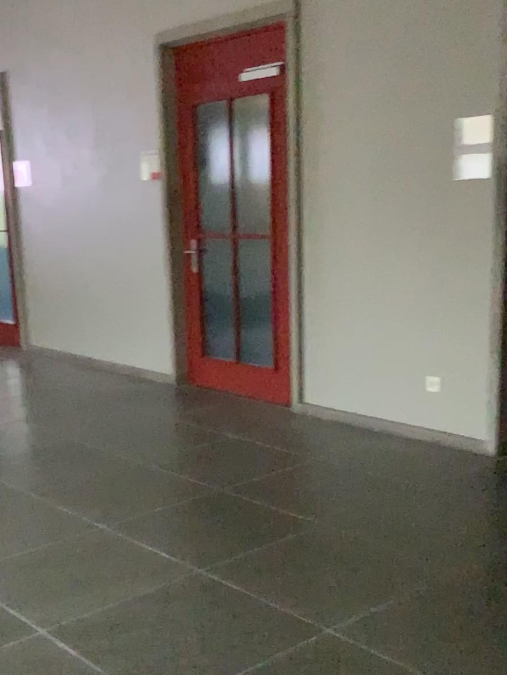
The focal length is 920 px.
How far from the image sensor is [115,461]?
488 cm

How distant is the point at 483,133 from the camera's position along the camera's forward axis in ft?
15.3

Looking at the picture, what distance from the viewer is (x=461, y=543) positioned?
368 centimetres

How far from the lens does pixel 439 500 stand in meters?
4.18

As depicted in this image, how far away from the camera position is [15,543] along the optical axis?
379cm

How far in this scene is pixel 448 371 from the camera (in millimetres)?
4960

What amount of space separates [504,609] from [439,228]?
2.33 meters

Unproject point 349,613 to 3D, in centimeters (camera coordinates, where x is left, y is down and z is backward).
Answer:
(-33, 94, -309)

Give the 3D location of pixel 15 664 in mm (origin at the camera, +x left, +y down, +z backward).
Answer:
(741, 1022, -2776)

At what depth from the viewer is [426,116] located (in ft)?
15.9

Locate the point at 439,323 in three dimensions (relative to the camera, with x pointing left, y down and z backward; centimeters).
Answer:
(-99, -7, -496)

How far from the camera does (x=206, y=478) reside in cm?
456

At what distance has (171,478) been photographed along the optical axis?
4.59m
